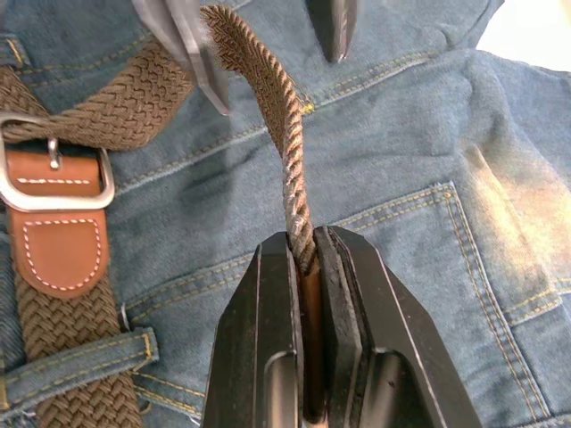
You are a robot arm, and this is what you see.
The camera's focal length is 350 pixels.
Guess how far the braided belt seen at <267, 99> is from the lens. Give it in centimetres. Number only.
13
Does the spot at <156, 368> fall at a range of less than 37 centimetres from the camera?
Yes
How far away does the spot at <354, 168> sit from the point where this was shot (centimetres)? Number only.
21
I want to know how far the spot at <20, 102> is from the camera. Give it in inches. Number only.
6
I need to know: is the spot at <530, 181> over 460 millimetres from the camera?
No
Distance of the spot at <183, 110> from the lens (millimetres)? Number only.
181
